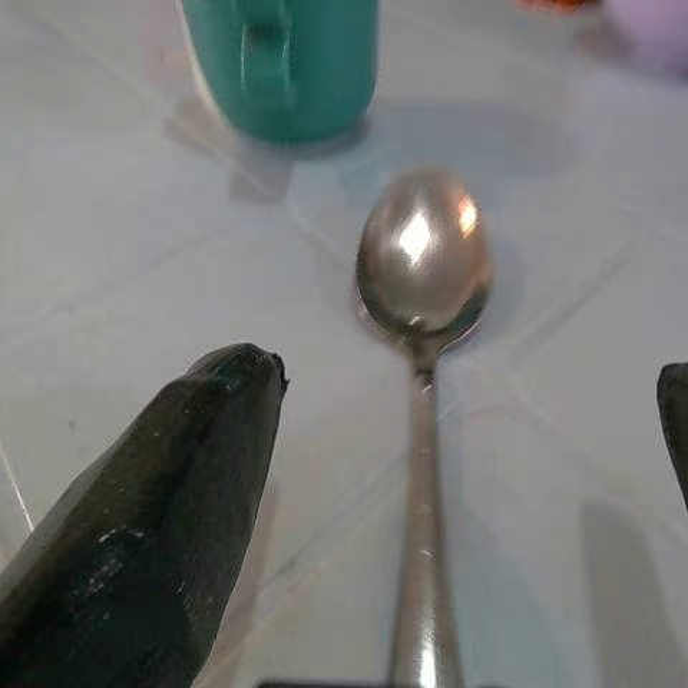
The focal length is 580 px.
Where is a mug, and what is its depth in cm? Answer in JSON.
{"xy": [287, 68], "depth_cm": 19.4}
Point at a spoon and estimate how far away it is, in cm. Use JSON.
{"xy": [423, 265], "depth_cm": 16.6}
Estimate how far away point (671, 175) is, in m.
0.263
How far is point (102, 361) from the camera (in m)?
0.155
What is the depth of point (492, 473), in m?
0.138
